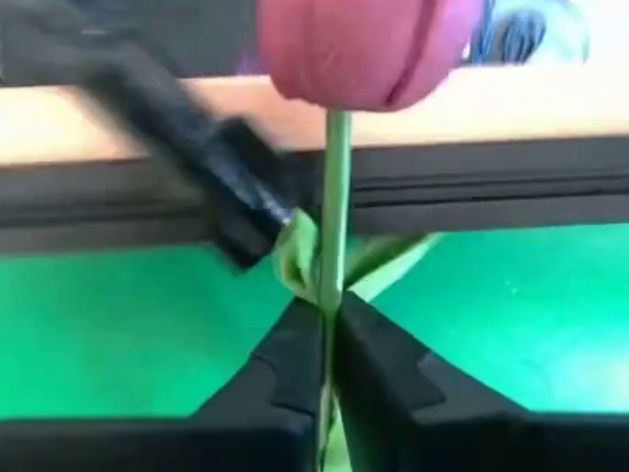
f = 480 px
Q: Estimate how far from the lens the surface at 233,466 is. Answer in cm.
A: 3.5cm
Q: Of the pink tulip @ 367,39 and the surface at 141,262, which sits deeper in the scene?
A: the surface at 141,262
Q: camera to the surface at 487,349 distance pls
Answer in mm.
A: 134mm
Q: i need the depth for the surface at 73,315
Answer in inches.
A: 4.7in
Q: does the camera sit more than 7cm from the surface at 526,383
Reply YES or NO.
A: YES
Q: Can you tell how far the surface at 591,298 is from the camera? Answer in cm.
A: 13.4cm
